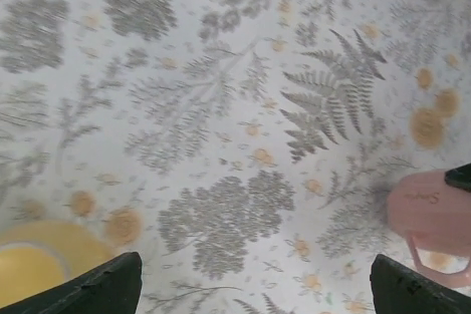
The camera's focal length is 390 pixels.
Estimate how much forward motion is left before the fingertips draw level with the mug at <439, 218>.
12.4 cm
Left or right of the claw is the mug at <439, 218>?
Right
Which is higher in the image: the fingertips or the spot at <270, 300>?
The fingertips
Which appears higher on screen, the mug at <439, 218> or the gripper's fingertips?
The mug at <439, 218>
